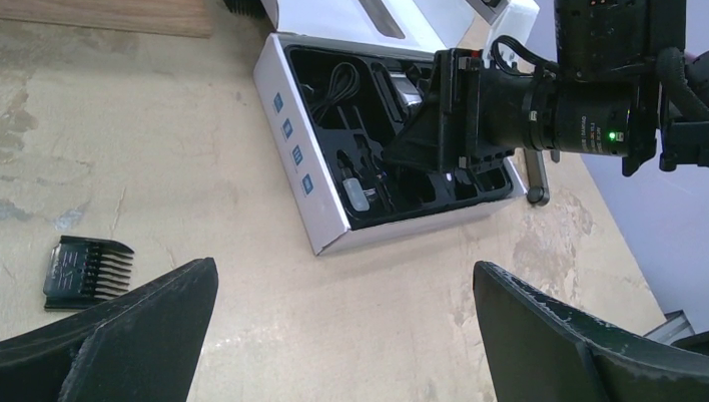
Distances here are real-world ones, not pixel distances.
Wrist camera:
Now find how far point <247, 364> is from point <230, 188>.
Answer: 148 millimeters
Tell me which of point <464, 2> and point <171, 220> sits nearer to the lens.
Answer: point <171, 220>
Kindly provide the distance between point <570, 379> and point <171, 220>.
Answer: 323 millimeters
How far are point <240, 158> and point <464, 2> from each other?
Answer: 363 millimeters
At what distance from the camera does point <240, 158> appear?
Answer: 401 millimeters
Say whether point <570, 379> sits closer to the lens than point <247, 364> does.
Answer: yes
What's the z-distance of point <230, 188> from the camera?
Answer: 381 millimeters
